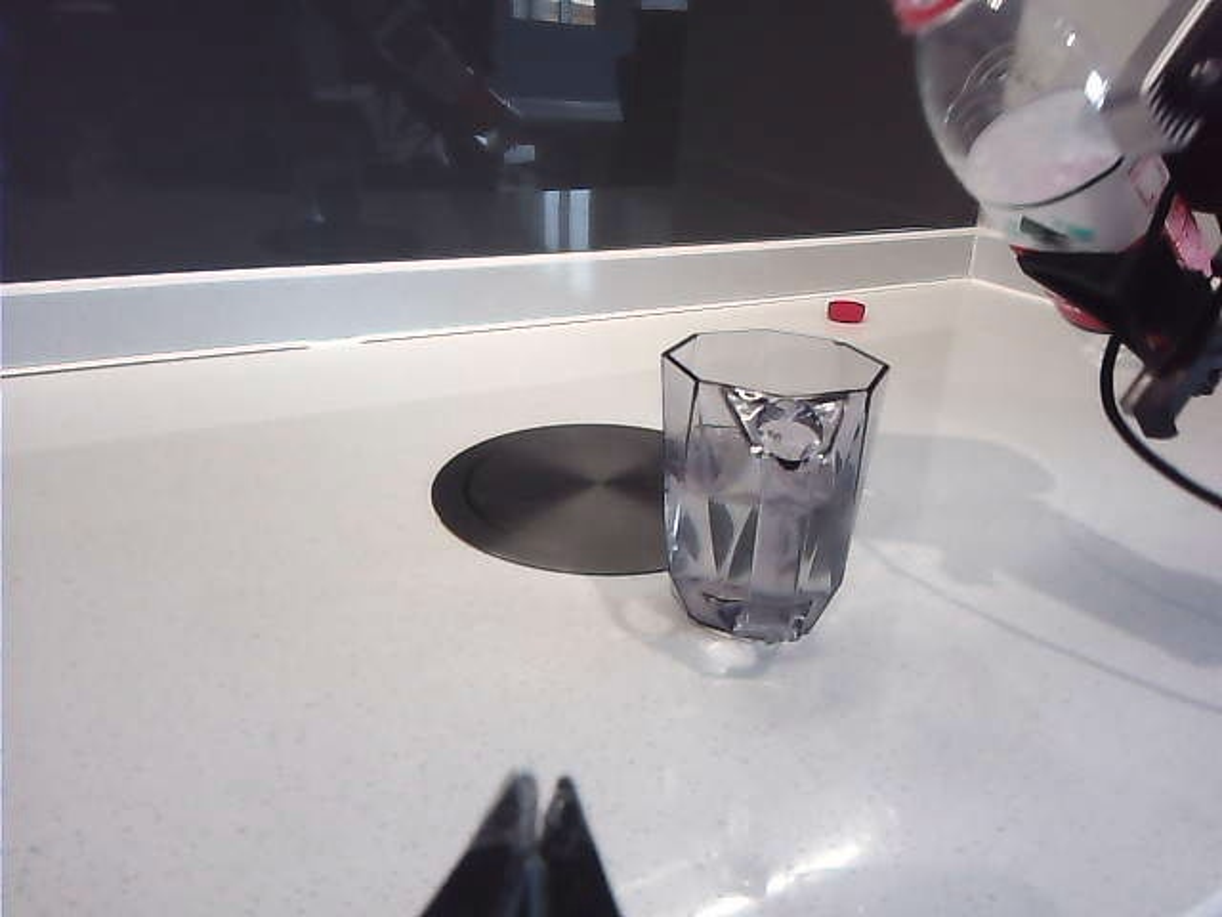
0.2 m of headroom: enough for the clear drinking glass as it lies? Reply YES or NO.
YES
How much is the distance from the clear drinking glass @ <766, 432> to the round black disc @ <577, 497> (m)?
0.164 m
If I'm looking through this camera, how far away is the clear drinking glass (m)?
0.291 m
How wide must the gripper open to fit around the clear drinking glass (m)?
0.072 m
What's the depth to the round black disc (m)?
0.436 m
